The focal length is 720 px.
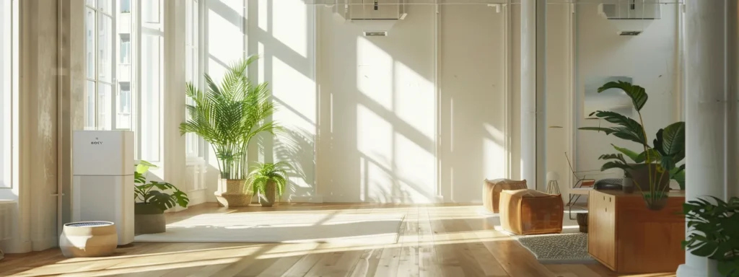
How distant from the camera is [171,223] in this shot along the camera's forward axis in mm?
8711

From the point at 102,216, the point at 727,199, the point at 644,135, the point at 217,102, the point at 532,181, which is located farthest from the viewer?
the point at 217,102

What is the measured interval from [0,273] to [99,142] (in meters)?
1.71

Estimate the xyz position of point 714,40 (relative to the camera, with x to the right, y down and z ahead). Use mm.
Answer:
(2036, -582, 4242)

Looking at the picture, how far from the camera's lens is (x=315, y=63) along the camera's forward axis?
12.1 m

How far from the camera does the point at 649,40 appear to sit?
12.2 meters

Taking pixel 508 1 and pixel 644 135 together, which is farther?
pixel 508 1

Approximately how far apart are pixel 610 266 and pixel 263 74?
26.8ft

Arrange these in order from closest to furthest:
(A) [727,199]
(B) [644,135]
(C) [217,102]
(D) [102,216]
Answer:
(A) [727,199]
(B) [644,135]
(D) [102,216]
(C) [217,102]

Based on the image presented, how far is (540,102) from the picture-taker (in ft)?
31.2

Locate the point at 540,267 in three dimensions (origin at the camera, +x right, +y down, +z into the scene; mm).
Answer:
(1285, 966, 5383)

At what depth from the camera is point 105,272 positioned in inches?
205

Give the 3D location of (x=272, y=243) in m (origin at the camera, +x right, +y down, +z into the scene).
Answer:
(-0.93, 1.00, 6.84)

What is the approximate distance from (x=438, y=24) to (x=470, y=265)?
288 inches

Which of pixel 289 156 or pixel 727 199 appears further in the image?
pixel 289 156

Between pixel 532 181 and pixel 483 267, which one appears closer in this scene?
pixel 483 267

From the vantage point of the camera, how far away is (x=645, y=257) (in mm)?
5094

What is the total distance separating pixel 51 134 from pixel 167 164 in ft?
12.1

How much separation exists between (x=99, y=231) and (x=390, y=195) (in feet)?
22.2

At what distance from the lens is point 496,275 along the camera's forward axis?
5.04 meters

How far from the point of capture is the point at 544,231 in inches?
292

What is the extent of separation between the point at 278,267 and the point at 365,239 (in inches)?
72.6

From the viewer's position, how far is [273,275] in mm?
5020
